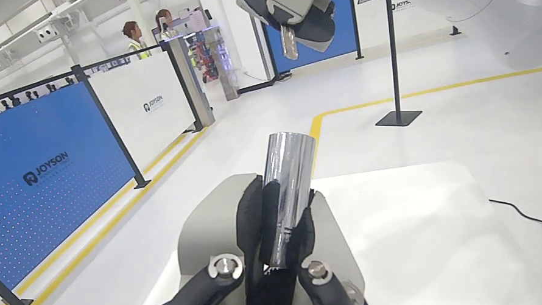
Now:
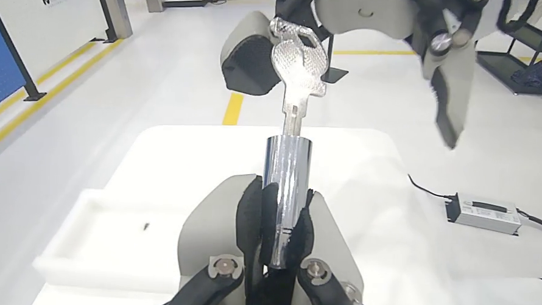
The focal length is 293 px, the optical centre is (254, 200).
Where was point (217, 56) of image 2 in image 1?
[285, 122]
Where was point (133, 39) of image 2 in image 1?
[215, 124]
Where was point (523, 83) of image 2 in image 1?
out of view
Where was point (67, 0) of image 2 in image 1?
[162, 105]
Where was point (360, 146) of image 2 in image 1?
[430, 180]
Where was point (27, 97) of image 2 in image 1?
[136, 185]
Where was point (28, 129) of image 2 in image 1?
[137, 211]
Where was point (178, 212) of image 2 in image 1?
hidden
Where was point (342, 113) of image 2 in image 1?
[422, 153]
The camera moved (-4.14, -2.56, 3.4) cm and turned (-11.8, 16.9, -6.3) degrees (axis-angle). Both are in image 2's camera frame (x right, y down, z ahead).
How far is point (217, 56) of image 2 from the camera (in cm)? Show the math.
Same point in image 1: (285, 122)
Lens distortion: small
Without the rotation = (285, 122) rotated by (11.8, -16.9, 6.3) degrees = (209, 51)
Disparity in x = 209 − 217 = -8 px, too small to triangulate
Estimated depth ≈ 285.3 cm
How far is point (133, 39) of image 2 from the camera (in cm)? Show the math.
Same point in image 1: (215, 124)
Lens distortion: small
Without the rotation = (215, 124) rotated by (11.8, -16.9, 6.3) degrees = (127, 34)
Disparity in x = 127 − 133 = -6 px, too small to triangulate
Estimated depth ≈ 342.7 cm
